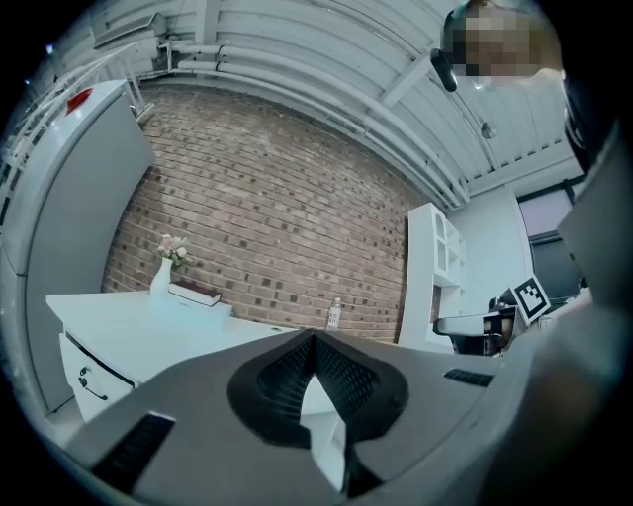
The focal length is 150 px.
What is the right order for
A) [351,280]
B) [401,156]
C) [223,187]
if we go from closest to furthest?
[223,187] < [351,280] < [401,156]

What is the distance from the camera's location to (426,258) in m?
1.080

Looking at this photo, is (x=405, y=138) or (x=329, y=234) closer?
(x=329, y=234)

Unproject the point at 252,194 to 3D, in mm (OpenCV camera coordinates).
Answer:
(-404, -366, 864)

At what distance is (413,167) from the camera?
1.498 meters

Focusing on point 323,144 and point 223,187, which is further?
point 323,144

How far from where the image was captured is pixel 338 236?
1060 mm

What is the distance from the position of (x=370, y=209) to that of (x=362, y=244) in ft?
1.165

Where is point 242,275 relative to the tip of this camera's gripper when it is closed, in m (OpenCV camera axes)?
(-0.419, 0.075, 0.664)

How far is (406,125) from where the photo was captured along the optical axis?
1034 millimetres

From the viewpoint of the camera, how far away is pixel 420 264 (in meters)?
1.119

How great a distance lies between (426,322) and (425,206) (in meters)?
1.029

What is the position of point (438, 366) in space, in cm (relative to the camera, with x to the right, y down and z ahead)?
(4.8, 4.5, 4.0)

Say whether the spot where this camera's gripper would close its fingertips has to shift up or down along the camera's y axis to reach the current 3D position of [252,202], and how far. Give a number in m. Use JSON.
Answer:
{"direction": "up", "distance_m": 0.365}

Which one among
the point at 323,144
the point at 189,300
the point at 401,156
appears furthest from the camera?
the point at 401,156

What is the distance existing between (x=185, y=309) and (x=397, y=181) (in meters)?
2.078

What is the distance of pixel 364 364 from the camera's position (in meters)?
0.055

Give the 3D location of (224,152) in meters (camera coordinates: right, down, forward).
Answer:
(-0.641, -0.688, 0.819)

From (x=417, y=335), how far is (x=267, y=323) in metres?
1.097

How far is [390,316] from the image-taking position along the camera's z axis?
3.752 ft

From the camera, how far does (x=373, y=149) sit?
1.460m

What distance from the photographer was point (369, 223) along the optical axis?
3.948 ft

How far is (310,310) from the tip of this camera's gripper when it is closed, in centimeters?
84.1

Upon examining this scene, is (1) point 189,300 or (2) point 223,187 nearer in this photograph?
(1) point 189,300

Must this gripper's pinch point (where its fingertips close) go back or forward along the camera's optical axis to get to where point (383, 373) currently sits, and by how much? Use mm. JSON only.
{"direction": "back", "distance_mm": 64}

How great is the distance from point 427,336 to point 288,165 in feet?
5.492

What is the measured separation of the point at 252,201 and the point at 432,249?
1393 mm
